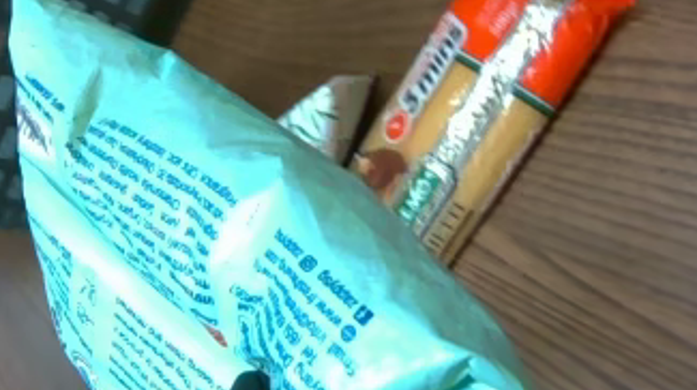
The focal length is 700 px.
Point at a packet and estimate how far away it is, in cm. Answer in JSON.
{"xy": [520, 31], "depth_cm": 34.7}
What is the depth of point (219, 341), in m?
0.100
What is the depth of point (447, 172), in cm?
35.6
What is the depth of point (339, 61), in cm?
46.9
